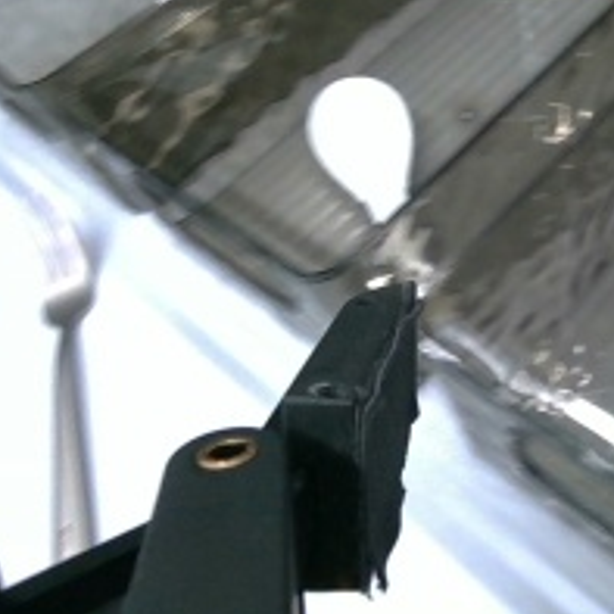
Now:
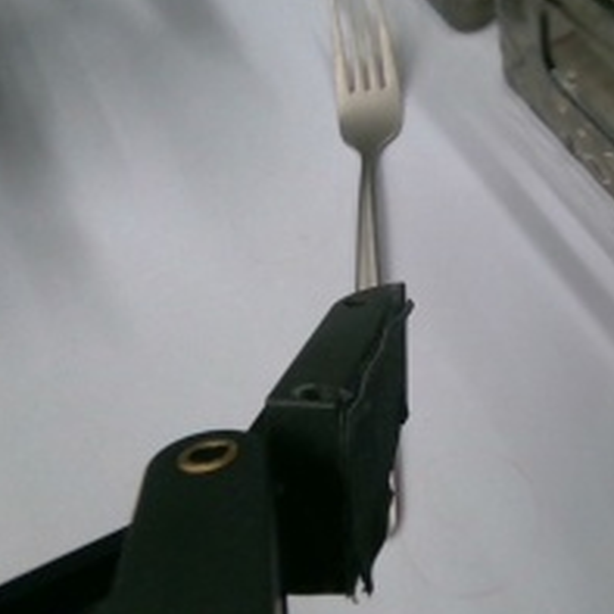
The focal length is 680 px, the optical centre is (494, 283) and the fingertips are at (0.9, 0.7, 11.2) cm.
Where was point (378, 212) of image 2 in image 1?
[76, 373]
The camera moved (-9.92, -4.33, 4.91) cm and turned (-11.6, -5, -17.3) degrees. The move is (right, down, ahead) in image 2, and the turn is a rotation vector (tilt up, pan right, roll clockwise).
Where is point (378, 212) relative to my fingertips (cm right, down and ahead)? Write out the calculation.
Same point in image 1: (76, 373)
Lens distortion: small
With the camera's turn undone = (76, 373) rotated by (11.6, 5, 17.3) degrees = (162, 121)
Parallax in x = 162 - 378 = -216 px
Pixels from centre = 162 - 494 = -332 px
Depth = (focal length * move right - pixels from centre * move ahead) / parallax = (680 * (-9.92) - (-332) * 4.91) / (-216) = (-6745.6 - (-1630.12)) / (-216) = -5115.48 / (-216) = 23.7 cm
Right of the camera = (x - centre x) * depth / focal length = (378 - 494) * 23.7 / 680 = -4.0 cm
Down from the camera = (y - centre y) * depth / focal length = (212 - 283) * 23.7 / 680 = -2.5 cm
From the fingertips = (right, down, depth) - fingertips = (-4.0, -2.5, 23.7) - (0.9, 0.7, 11.2) = (-4.9, -3.2, 12.5) cm
Between the fingers? no
